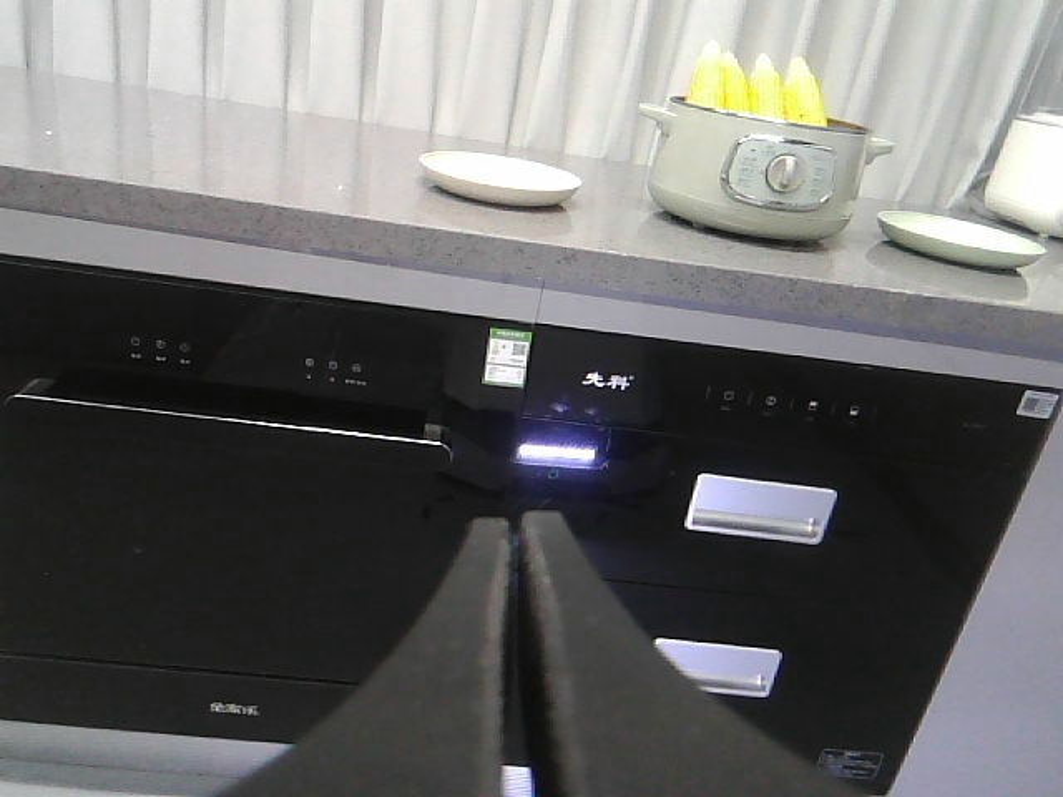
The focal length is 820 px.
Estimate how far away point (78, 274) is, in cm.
81.4
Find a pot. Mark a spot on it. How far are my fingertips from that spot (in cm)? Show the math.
Where the fingertips would meet: at (513, 570), depth ≈ 12.0 cm
Pot: at (736, 173), depth ≈ 94.6 cm
Forward = object depth - fingertip depth = 94.6 - 12.0 = 82.6 cm
Right of the fingertips ≈ 25.7 cm
Down from the fingertips ≈ -24.9 cm
Straight-line distance = sqrt(forward^2 + right^2 + down^2) = sqrt(82.6^2 + 25.7^2 + (-24.9)^2) = 90.0 cm
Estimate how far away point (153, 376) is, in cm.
85.9
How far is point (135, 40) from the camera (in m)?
1.32
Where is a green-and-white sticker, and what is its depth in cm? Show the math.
Pixel: (507, 344)
Edge pixels: (502, 385), (511, 329)
Size in the image = sqrt((511 - 502)^2 + (385 - 329)^2) = 57 px
True size ≈ 6.4 cm
Depth = focal length * true size / size in the image = 820 * 6.4 / 57 = 92.1 cm
